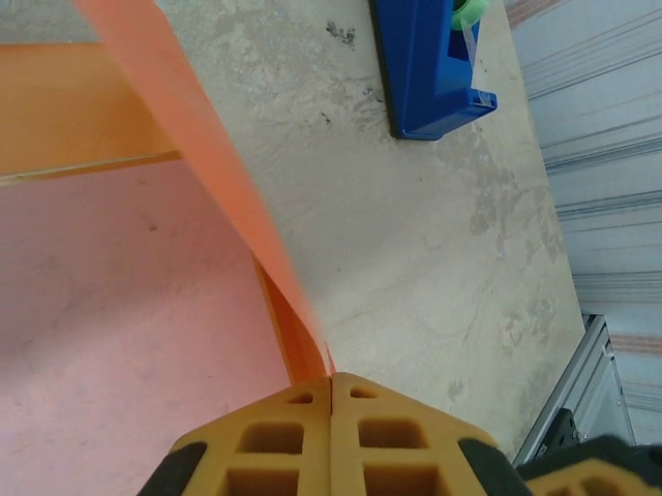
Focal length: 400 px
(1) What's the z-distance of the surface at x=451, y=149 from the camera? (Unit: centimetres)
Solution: 38.9 cm.
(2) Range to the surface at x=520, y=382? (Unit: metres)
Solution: 0.438 m.
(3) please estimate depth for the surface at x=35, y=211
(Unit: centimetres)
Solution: 11.2 cm.
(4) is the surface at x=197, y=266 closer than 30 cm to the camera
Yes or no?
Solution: Yes.
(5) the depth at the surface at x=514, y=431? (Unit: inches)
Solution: 16.5 in.
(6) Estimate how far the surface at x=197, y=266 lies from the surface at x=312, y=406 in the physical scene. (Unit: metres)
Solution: 0.082 m.
